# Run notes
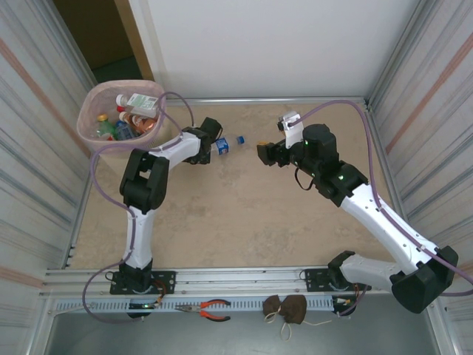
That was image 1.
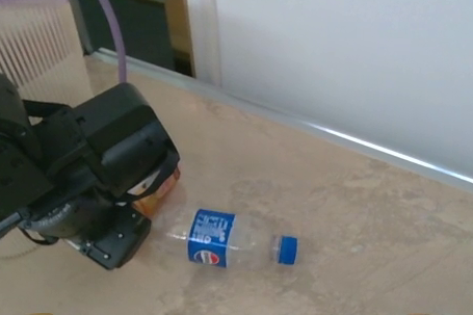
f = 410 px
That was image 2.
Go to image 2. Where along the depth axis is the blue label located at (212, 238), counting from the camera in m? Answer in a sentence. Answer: It's 0.429 meters away.
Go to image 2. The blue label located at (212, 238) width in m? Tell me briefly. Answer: Best guess: 0.042 meters.
